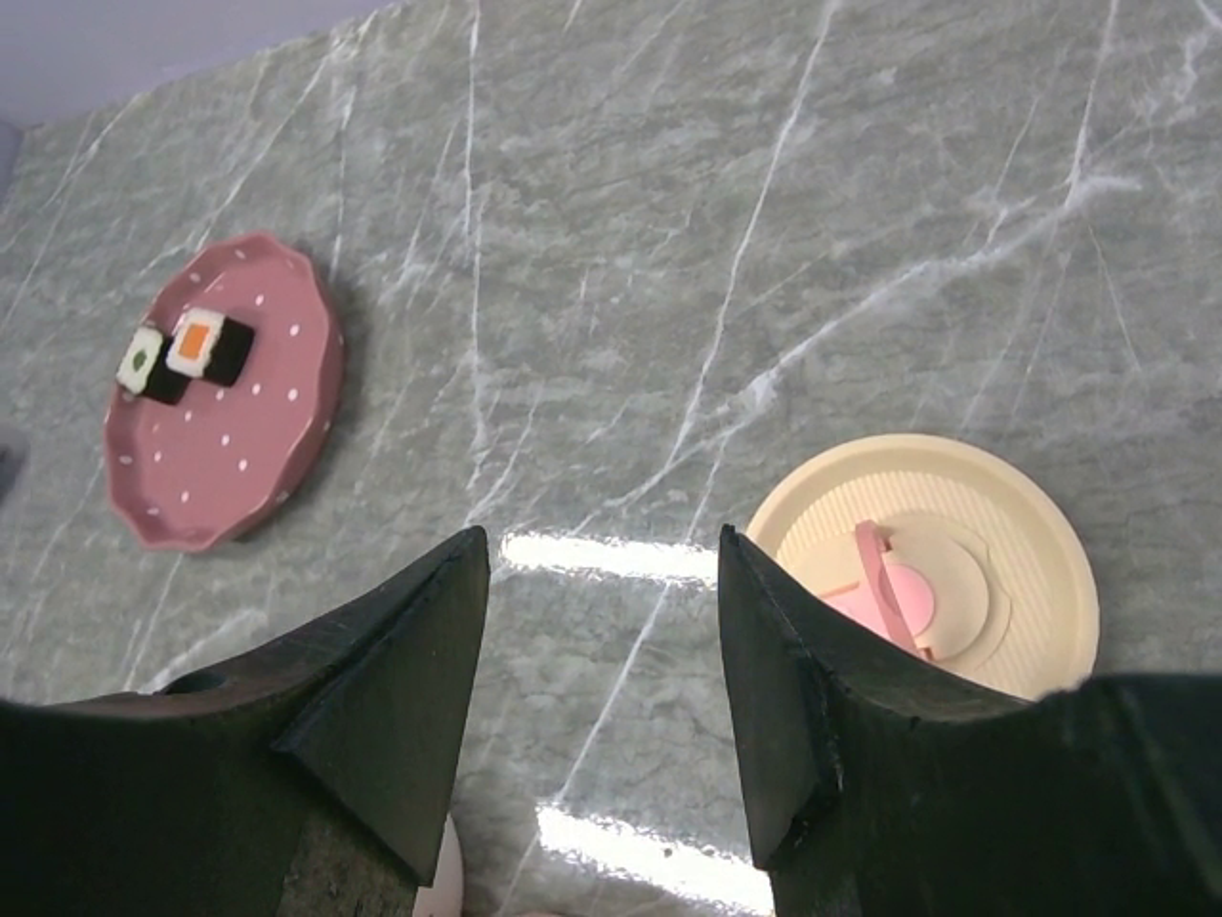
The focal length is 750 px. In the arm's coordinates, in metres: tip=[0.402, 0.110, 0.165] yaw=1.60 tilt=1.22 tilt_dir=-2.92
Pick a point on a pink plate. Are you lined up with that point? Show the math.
Pink plate: at (201, 469)
Going straight down, the gripper lands at: (804, 610)
Gap right in the image ~ -0.350 m
Gap up in the image ~ 0.094 m
Image right, in the arm's axes = (cos(yaw), sin(yaw)) = (cos(1.60), sin(1.60)) = (-0.029, 1.000)
Image up, in the arm's axes = (-sin(yaw), cos(yaw)) = (-1.000, -0.029)
Move = gap right * image right + gap up * image up = -0.350 * (-0.029, 1.000) + 0.094 * (-1.000, -0.029) = (-0.084, -0.353) m
New position = tip + move = (0.402, 0.110) + (-0.084, -0.353) = (0.318, -0.243) m
Length of the move = sqrt((-0.084)**2 + (-0.353)**2) = 0.363 m
Lined up (within 0.02 m)? 0.363 >= 0.02, so no
